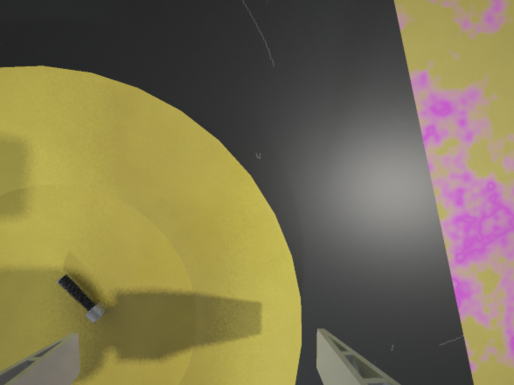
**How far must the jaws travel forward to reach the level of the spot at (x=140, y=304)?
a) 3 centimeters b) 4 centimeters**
b

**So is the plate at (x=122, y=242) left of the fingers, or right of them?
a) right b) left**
b

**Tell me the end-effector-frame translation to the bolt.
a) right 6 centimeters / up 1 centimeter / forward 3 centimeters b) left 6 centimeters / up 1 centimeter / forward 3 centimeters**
b

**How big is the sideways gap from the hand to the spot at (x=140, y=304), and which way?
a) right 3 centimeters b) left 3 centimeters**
b

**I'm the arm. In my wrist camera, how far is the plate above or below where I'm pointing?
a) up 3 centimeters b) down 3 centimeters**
a

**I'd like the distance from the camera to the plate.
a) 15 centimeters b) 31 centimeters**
a

